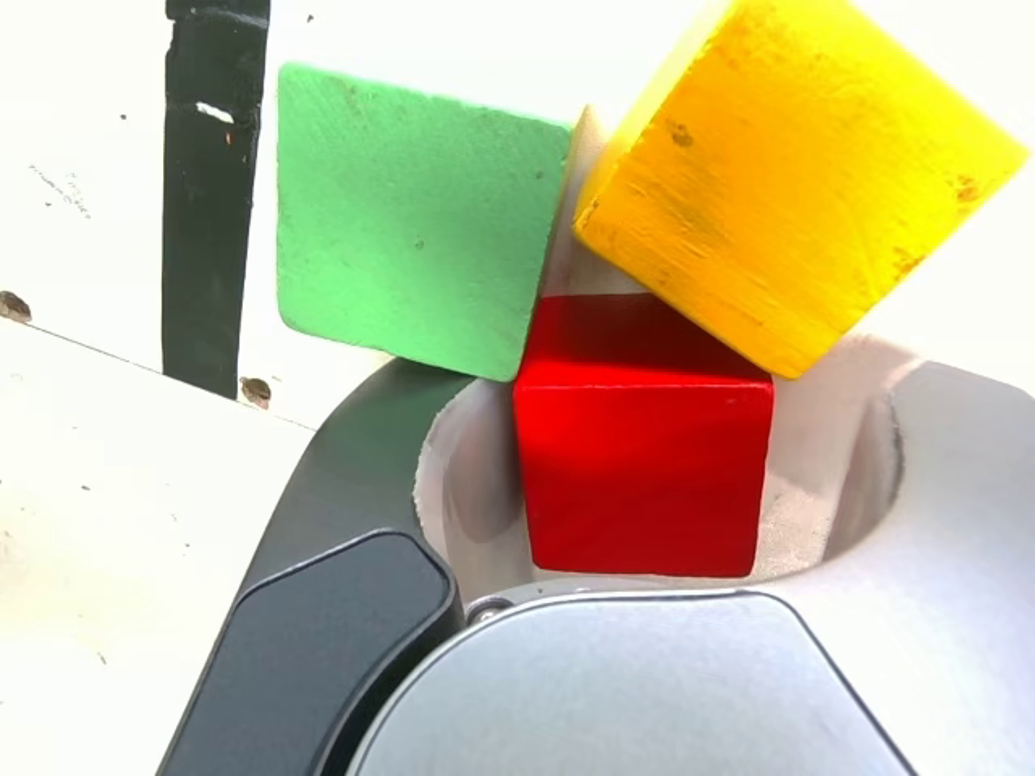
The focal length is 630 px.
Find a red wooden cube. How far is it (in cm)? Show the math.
Pixel: (642, 479)
Edges: (516, 430), (769, 439)
Apparent size = √((769 - 516)² + (439 - 430)²) = 253 px
Physical size ≈ 3.9 cm
Depth = focal length · physical size / apparent size = 630 · 3.9 / 253 = 9.7 cm
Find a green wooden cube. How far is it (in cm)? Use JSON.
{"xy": [411, 220], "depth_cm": 8.8}
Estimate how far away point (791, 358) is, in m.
0.088
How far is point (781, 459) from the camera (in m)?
0.146
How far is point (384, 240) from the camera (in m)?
0.090
